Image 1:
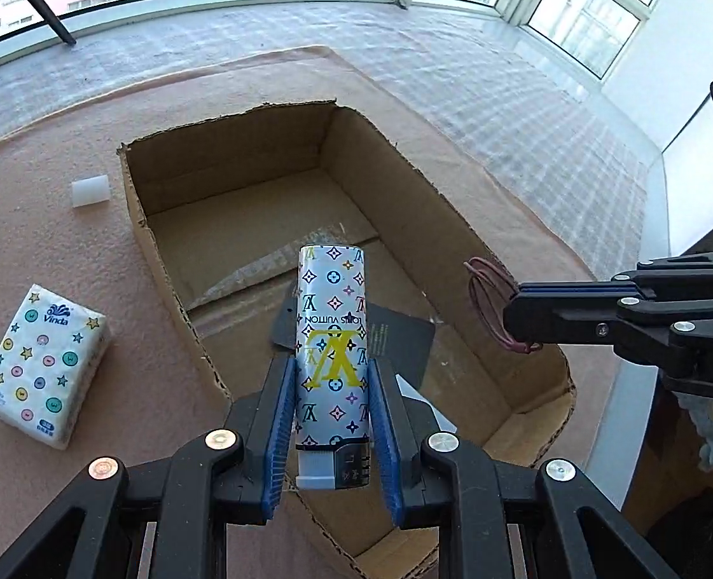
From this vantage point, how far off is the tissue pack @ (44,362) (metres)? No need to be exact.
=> 0.14
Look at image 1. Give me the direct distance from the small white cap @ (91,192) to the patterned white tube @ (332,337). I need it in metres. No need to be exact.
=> 0.22
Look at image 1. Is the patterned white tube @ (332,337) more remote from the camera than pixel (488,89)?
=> Nope
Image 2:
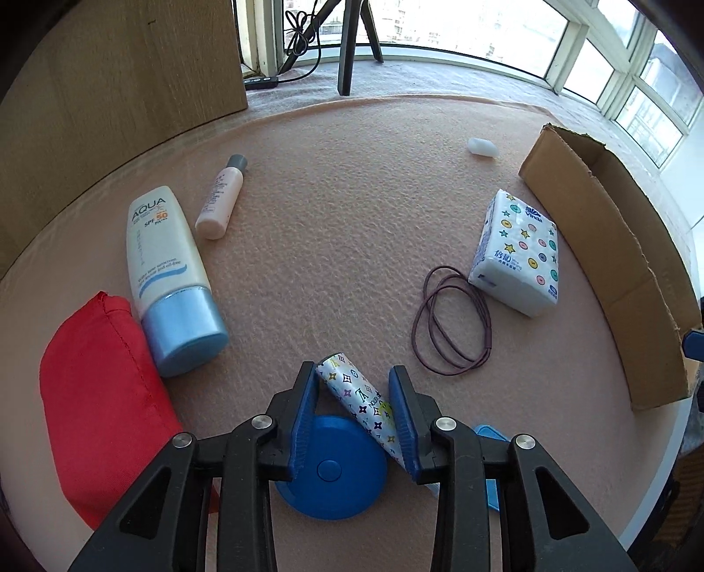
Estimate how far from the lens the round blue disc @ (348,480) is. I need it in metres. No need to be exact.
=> 0.09
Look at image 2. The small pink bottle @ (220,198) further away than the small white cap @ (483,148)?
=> Nope
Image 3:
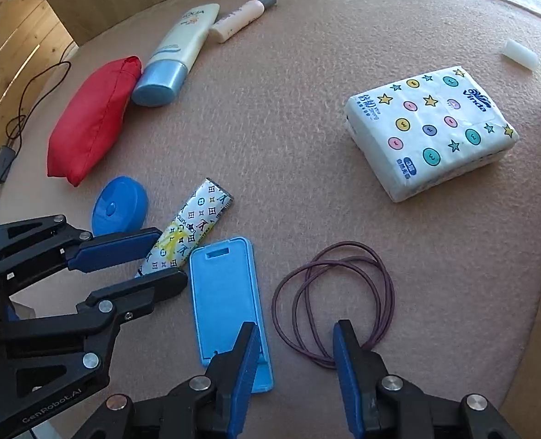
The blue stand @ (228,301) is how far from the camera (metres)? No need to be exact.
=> 0.14
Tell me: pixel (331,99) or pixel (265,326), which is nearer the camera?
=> pixel (265,326)
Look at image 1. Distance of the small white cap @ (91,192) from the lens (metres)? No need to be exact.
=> 0.22
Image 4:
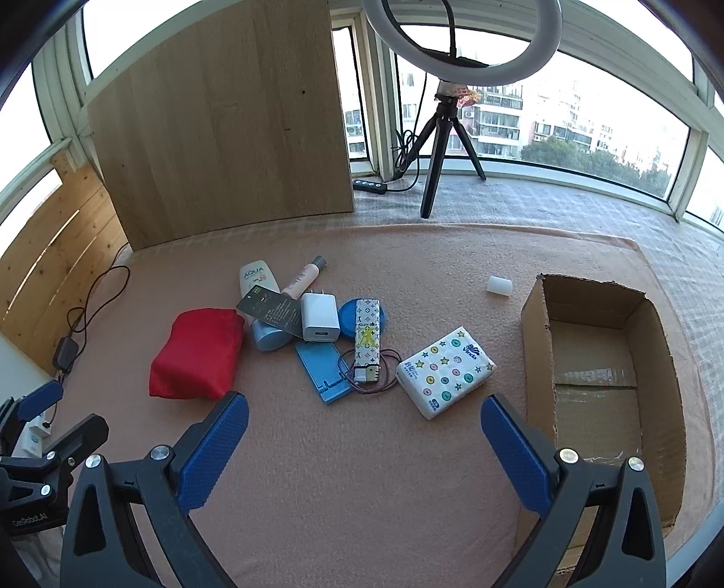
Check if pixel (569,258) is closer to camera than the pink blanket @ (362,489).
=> Nope
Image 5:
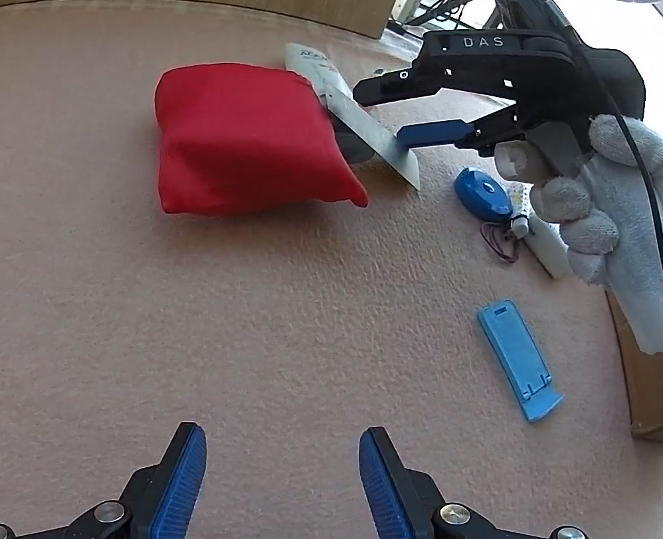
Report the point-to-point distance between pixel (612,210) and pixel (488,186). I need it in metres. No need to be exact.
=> 0.14
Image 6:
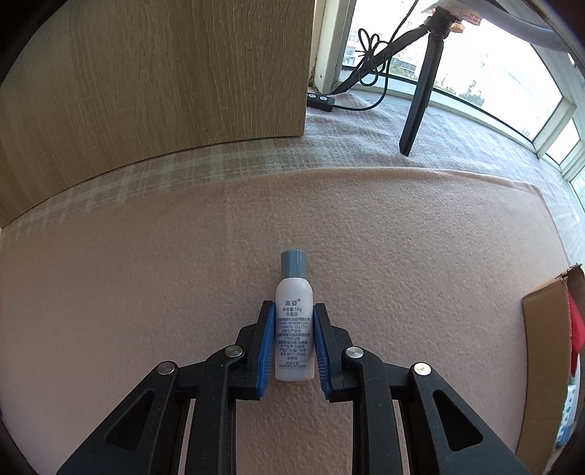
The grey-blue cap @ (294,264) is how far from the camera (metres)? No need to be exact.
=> 0.12
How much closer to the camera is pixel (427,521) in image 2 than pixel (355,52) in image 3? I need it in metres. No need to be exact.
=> 0.07
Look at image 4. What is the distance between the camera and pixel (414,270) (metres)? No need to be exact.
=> 0.34
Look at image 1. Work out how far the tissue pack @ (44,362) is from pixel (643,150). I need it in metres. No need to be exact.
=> 1.32
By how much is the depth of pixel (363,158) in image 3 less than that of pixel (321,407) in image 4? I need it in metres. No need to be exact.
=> 0.11
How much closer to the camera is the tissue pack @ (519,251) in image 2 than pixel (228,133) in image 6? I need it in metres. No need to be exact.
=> 0.05
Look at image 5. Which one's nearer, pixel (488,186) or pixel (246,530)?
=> pixel (246,530)
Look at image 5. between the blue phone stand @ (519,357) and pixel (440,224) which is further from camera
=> pixel (440,224)
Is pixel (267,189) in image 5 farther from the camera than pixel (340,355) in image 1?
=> Yep
